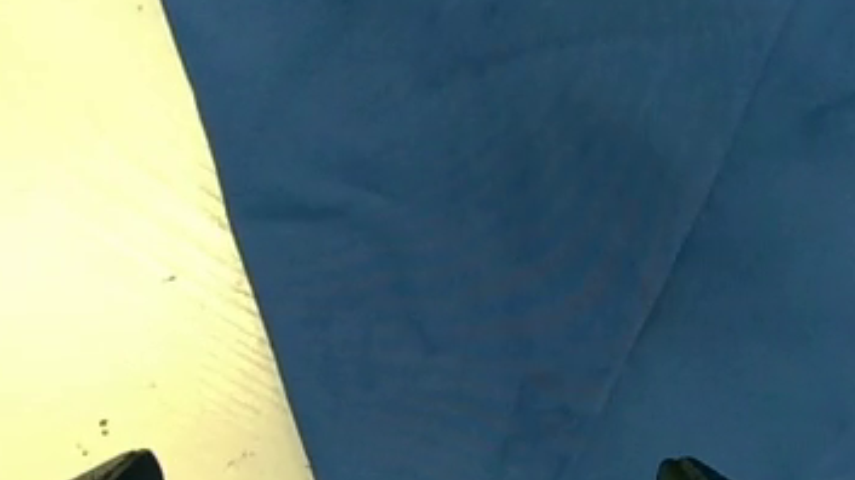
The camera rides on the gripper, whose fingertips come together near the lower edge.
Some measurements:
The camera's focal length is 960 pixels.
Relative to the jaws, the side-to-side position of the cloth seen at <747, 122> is 3.2 in right.
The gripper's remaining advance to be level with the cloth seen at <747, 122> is 4.8 in.
